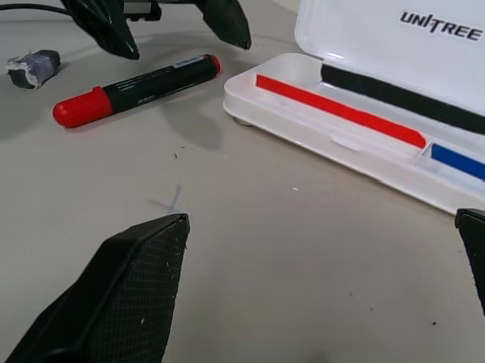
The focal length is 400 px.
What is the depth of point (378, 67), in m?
0.299
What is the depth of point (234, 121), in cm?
27.7
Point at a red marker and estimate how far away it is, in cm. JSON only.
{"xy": [107, 101], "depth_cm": 26.3}
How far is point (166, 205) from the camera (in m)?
0.207
